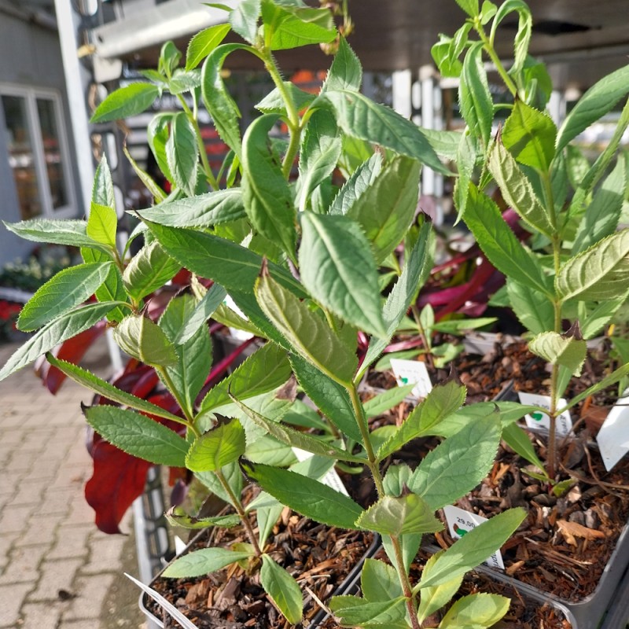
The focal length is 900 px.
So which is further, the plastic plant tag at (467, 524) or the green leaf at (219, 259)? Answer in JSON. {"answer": "plastic plant tag"}
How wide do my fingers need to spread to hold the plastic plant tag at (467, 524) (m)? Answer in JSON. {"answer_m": 0.023}
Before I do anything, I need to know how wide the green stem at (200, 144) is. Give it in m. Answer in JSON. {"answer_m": 0.005}
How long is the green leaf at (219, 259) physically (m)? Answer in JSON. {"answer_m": 0.085}
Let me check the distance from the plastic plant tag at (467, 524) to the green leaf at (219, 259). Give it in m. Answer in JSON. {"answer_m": 0.256}
